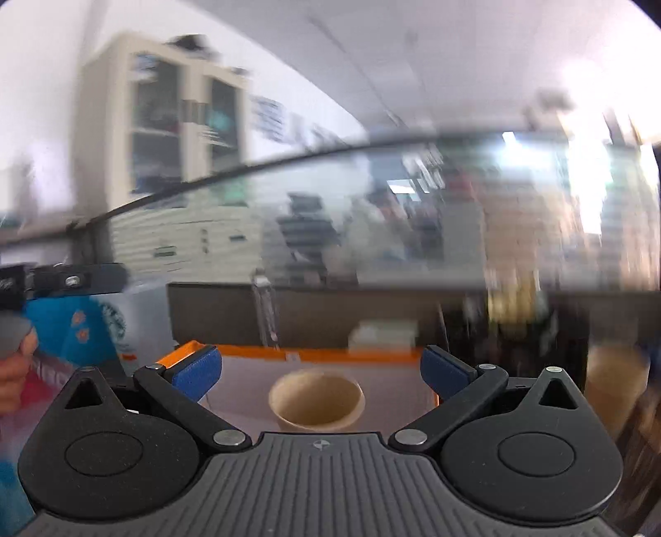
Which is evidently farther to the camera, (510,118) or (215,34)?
(510,118)

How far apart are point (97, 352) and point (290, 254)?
461mm

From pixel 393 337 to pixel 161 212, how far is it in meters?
0.568

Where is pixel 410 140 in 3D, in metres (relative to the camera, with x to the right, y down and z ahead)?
(0.128, -0.186, 0.388)

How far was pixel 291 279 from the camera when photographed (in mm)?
513

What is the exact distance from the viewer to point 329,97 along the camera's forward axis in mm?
3447

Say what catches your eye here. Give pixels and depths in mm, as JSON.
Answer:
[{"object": "blue packet", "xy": [70, 331], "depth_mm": 453}, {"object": "orange-rimmed white bin", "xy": [314, 354], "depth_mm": 303}, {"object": "tan paper cup", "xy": [316, 399], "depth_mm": 259}]

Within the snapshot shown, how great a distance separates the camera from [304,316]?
506mm

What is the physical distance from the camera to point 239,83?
1.359 metres

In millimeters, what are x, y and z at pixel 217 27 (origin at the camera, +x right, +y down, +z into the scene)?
(-753, -1849, 1669)

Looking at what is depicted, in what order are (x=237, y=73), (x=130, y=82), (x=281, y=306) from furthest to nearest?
(x=237, y=73), (x=130, y=82), (x=281, y=306)

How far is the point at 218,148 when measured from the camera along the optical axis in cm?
128.5

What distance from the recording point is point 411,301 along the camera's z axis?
16.69 inches

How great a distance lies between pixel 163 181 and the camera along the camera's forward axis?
3.356 feet

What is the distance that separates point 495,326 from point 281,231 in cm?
35.7

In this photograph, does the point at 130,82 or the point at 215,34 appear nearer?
the point at 130,82

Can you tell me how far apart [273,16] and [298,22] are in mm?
216

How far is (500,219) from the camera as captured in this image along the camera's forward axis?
0.355 m
